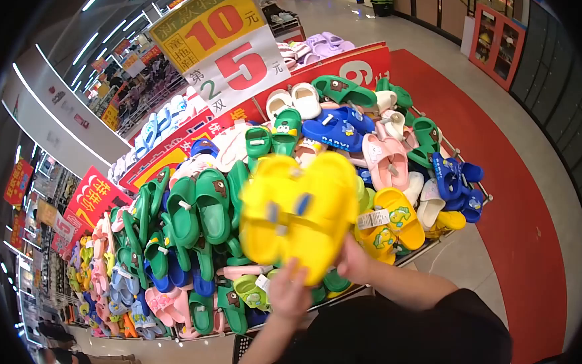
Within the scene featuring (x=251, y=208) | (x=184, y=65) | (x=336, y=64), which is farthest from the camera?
(x=336, y=64)

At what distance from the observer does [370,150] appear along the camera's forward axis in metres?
0.562

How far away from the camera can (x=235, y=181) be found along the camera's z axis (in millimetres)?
592

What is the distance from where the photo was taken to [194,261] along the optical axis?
59.9cm

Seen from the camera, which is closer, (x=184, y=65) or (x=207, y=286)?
(x=184, y=65)

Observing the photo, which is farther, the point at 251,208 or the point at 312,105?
the point at 312,105

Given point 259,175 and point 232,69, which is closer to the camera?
point 259,175

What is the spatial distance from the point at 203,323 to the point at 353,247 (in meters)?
0.639

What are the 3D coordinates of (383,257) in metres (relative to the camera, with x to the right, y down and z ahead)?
(0.284, 0.230, 0.549)

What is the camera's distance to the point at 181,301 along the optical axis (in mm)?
567

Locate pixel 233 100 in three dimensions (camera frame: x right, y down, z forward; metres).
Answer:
(-0.197, -0.281, 0.642)

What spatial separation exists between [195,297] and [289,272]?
50.5cm

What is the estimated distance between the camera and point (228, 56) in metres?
0.525

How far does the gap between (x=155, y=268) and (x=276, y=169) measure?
1.742 feet

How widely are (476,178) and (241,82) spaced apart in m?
0.931

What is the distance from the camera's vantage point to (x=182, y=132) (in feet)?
2.462

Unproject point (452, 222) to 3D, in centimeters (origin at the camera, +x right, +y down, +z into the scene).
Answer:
(52.6, 12.7, 49.8)

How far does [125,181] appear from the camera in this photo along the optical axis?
2.613 ft

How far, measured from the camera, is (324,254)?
1.024 feet

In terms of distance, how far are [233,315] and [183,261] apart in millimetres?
255

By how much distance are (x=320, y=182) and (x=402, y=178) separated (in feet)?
1.399

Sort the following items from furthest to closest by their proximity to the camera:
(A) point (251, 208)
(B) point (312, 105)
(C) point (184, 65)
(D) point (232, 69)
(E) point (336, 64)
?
(E) point (336, 64) → (B) point (312, 105) → (D) point (232, 69) → (C) point (184, 65) → (A) point (251, 208)

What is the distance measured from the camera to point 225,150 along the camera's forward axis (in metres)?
0.694
